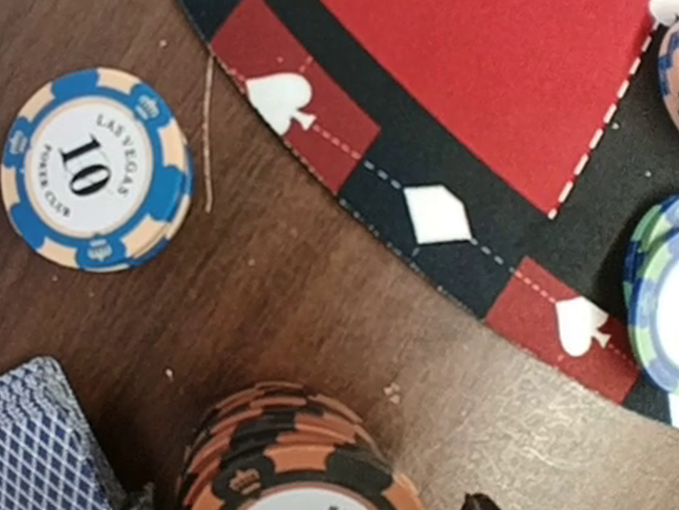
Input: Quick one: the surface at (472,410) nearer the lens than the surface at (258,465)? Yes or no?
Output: no
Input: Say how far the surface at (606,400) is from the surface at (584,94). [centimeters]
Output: 7.2
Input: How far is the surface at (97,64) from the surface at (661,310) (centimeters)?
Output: 13.9
